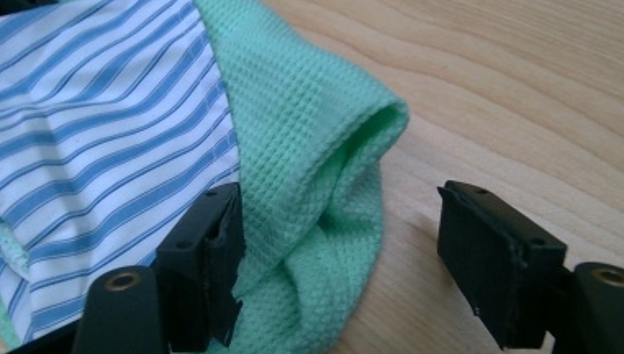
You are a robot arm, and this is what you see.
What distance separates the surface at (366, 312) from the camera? about 0.101 m
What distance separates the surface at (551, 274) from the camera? about 0.061 m
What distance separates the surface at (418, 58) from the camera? about 0.137 m
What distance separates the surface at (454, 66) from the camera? about 0.134 m
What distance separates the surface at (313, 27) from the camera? about 0.145 m
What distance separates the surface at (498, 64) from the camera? about 0.134 m
